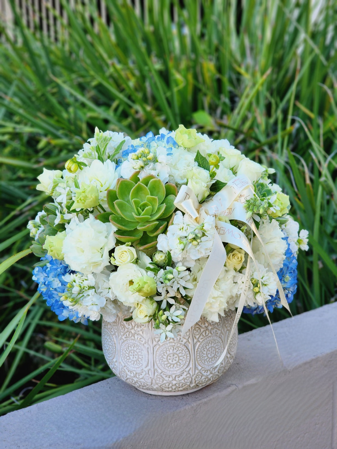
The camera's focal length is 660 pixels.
> Work out how far the white carnation at (88, 244) is from the camera's viewpoint. Tell me briefly.
Approximately 74.7 cm.
> Work out how far the ribbon bow is from the camera's viewpoint. Tell me briefly.
Approximately 77.7 cm.
> Work out how far the floral arrangement is from the camera's viewpoint. Tell me briefly.
Approximately 77.0 cm.
> Work out how far the point at (163, 156) is from the camera's viewpoint. Tell me briefly.
Approximately 79.2 cm.
> Work out how far the white ceramic vase is from the camera's viewpoint. Tell me briefly.
Approximately 81.2 cm.
> Work out how far the green succulent rosette is from the camera's viewpoint. Tell me briefly.
Approximately 76.6 cm.
